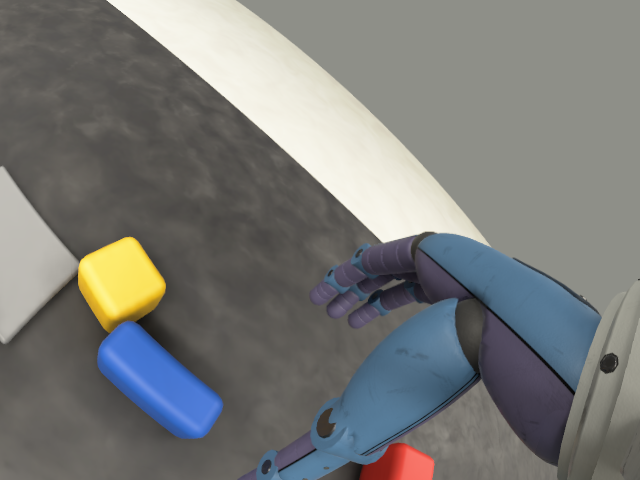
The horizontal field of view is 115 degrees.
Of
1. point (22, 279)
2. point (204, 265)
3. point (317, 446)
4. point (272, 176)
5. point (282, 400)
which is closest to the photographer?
point (317, 446)

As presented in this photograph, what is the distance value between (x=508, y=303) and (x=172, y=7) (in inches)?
134.40

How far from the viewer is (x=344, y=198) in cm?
217.6

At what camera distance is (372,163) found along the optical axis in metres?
2.903

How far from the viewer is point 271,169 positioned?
430 millimetres

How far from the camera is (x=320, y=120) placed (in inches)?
105.85

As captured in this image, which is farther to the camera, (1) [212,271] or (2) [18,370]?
(1) [212,271]

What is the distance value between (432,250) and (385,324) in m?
0.317

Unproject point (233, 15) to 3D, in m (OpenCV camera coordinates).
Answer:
(-1.026, -2.664, 3.017)

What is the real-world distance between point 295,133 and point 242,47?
4.075 feet

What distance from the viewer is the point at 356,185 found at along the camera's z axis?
2.412 m

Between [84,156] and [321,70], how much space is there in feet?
13.304

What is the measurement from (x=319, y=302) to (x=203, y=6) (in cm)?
379.2

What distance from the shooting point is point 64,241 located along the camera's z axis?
19.7 centimetres

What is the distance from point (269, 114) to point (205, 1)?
2.184 metres

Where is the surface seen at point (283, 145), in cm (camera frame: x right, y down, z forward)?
(-24.3, -63.0, 204.4)

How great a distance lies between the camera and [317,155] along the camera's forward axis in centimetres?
227.2

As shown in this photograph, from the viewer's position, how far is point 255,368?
257mm

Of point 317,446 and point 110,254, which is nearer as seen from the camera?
point 317,446

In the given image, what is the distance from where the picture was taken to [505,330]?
2.57 inches

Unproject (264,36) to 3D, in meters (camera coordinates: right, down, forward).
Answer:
(-0.654, -2.400, 3.176)

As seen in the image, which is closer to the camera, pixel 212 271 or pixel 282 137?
pixel 212 271

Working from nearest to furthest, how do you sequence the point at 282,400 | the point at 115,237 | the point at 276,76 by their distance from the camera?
the point at 115,237 → the point at 282,400 → the point at 276,76
